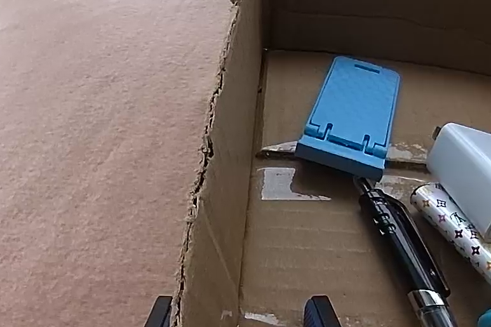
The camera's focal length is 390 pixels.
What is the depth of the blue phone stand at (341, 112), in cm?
17.3
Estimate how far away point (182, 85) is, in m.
0.200
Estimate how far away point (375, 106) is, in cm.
17.0
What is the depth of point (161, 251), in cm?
14.8
